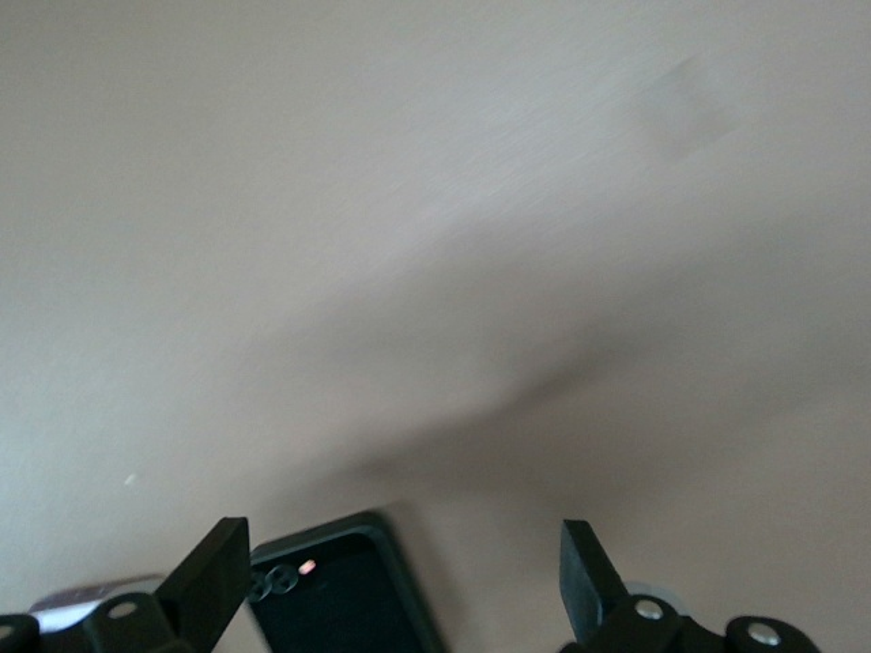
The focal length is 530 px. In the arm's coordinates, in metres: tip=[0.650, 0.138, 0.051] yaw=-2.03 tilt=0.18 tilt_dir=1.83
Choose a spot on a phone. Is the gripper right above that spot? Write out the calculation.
Phone: pixel (334, 588)
Spot straight below the gripper: (434, 450)
Offset right in the picture ≈ -0.042 m
Offset up in the picture ≈ -0.057 m
Picture right, in the arm's axes = (cos(yaw), sin(yaw)) = (cos(-2.03), sin(-2.03)) = (-0.443, -0.896)
Picture up, in the arm's axes = (-sin(yaw), cos(yaw)) = (0.896, -0.443)
Move = offset right * picture right + offset up * picture up = -0.042 * (-0.443, -0.896) + (-0.057) * (0.896, -0.443) = (-0.032, 0.063) m
Goal = tip + move = (0.650, 0.138) + (-0.032, 0.063) = (0.618, 0.201) m
Length of the move = sqrt((-0.032)^2 + 0.063^2) = 0.071 m
Lined up (within 0.02 m)? 0.071 >= 0.02, so no
